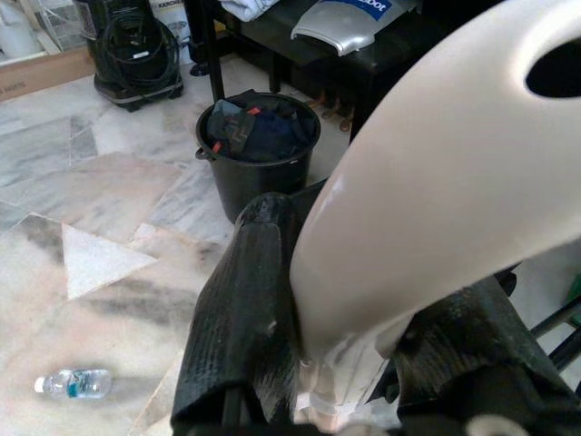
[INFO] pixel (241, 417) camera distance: 6.3 centimetres
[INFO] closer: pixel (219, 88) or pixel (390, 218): Pixel (390, 218)
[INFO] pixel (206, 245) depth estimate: 94.8 centimetres
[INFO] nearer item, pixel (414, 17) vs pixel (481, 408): Pixel (481, 408)
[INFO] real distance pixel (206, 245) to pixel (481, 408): 91.0 centimetres
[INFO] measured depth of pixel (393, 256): 7.6 centimetres
